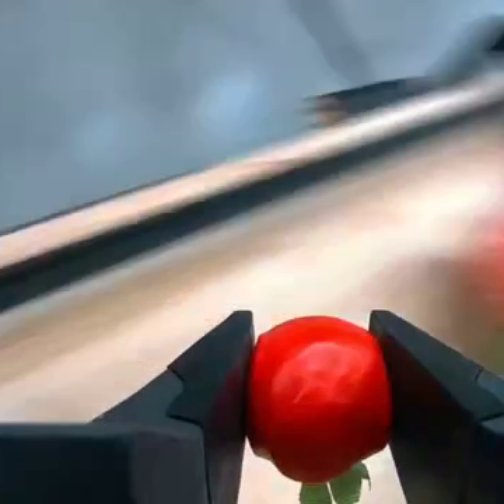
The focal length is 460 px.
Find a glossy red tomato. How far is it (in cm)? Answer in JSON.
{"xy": [317, 399], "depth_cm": 8.1}
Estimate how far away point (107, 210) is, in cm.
27.6
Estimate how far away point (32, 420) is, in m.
0.239
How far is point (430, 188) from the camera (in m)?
0.367
